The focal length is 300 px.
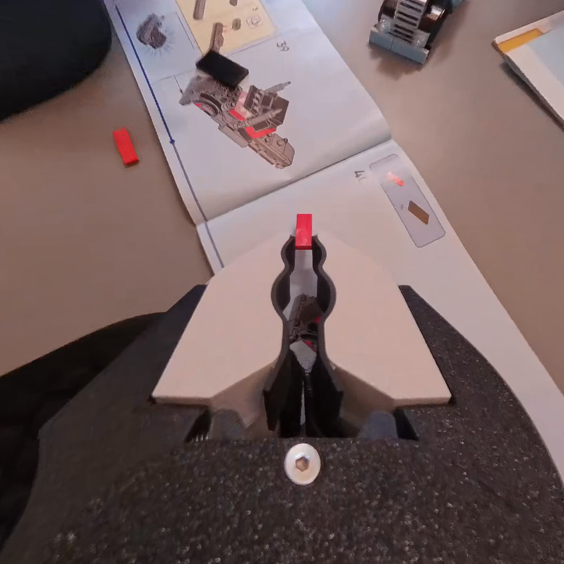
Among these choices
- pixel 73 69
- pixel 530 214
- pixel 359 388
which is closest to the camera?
pixel 359 388

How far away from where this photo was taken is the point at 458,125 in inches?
6.50

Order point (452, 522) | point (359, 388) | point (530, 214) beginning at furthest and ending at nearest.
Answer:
point (530, 214) > point (359, 388) > point (452, 522)

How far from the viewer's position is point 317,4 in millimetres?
191

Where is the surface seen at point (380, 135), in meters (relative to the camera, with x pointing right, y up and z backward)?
(0.060, 0.089, -0.168)

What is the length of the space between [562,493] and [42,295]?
215 mm

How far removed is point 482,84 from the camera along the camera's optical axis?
16.8 cm

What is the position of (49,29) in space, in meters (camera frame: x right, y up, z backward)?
(-0.141, 0.156, -0.185)

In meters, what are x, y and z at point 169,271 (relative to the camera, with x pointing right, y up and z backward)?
(-0.059, 0.007, -0.170)

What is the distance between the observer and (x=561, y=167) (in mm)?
154

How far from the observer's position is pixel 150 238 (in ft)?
0.57

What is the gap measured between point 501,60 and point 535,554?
0.25 meters

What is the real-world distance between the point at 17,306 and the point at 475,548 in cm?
21.3

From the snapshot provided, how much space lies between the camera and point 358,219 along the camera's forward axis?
162mm

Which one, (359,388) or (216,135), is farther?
(216,135)

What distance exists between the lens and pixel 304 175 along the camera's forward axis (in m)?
0.17

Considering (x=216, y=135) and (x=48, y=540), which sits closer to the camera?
(x=48, y=540)

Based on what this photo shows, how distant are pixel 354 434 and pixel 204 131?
0.18 m

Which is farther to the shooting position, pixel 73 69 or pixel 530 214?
pixel 73 69

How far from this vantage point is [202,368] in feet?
0.24

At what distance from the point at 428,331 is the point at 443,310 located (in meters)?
0.08

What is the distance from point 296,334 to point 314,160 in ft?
0.33

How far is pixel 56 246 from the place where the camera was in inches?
7.06
